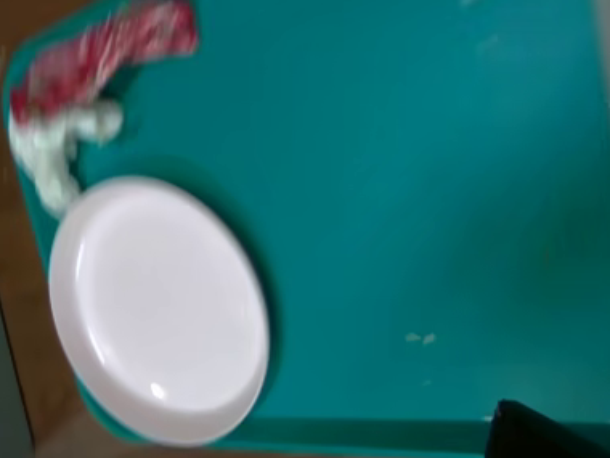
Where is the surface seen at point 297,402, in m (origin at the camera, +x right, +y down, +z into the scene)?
(-0.006, 0.112, 0.336)

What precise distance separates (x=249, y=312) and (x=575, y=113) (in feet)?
0.668

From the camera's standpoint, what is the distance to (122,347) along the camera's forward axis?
15.01 inches

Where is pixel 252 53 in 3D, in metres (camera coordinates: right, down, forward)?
(-0.031, -0.102, 0.303)

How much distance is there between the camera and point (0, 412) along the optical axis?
43.1 centimetres

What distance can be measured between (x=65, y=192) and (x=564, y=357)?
32.1 centimetres

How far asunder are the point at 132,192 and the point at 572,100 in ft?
0.842

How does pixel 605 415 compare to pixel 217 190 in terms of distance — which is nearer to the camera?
pixel 605 415

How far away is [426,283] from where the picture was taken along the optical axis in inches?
11.41

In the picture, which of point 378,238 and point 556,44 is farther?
point 378,238

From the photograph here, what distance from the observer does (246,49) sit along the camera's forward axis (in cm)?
30.4

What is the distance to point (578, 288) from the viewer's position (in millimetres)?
263

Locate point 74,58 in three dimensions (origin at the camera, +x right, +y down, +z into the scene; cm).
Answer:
(-14.8, -11.0, 31.9)

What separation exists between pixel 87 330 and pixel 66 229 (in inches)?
3.26

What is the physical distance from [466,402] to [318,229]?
124 mm

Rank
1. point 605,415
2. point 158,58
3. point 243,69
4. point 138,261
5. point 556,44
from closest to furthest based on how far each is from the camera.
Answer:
point 556,44 → point 605,415 → point 243,69 → point 158,58 → point 138,261

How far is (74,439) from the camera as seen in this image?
43.3cm

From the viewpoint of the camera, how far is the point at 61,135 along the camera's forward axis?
0.336 meters

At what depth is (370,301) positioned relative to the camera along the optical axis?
0.998 ft

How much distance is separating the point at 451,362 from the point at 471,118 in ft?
0.422

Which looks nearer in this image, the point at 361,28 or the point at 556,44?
the point at 556,44

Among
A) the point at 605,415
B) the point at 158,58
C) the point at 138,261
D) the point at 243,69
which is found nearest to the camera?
the point at 605,415

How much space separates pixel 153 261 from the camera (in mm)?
357
